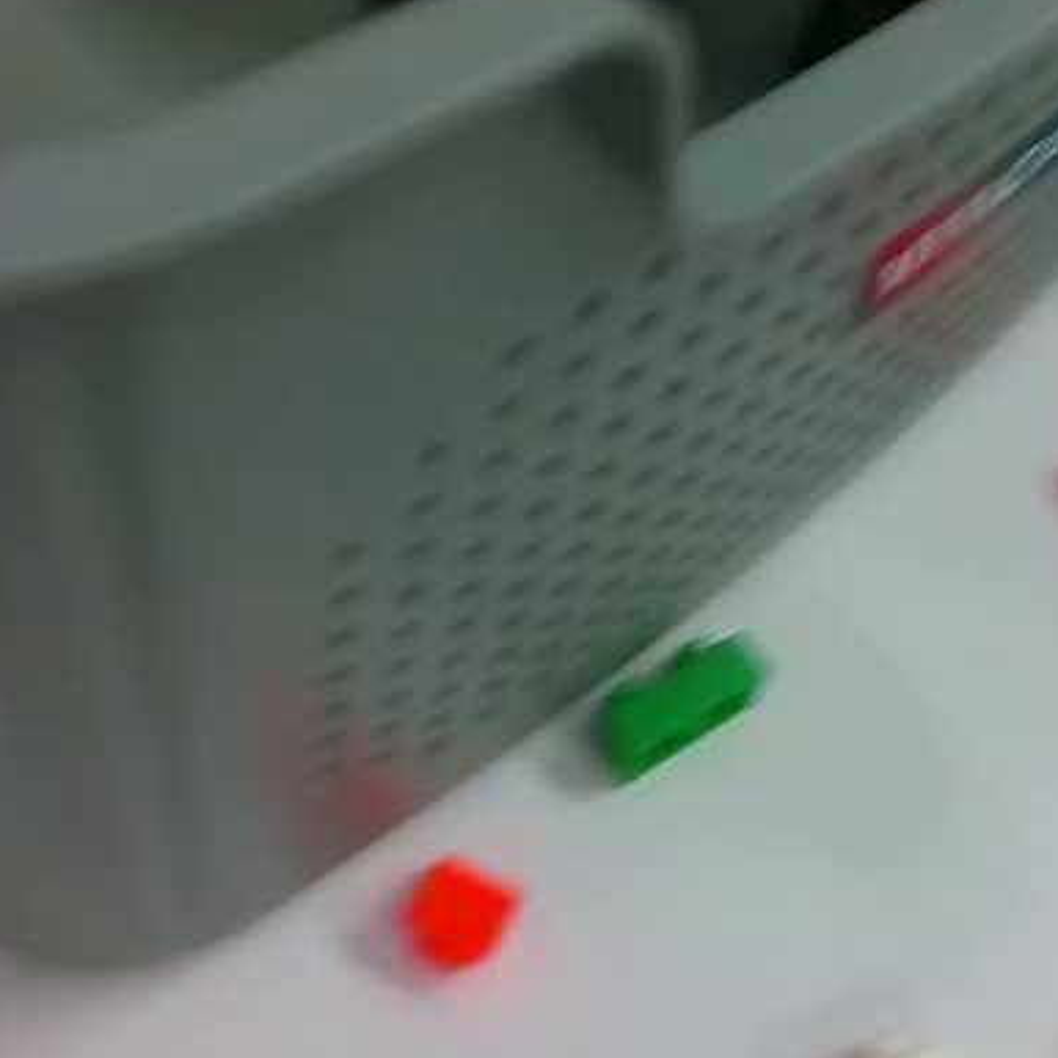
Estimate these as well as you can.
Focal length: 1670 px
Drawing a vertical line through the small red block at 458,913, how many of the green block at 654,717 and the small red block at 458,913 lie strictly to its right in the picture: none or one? one
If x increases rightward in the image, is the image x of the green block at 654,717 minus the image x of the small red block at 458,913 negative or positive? positive
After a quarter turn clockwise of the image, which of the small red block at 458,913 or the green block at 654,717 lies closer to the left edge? the small red block
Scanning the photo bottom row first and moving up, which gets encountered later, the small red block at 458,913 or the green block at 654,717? the green block
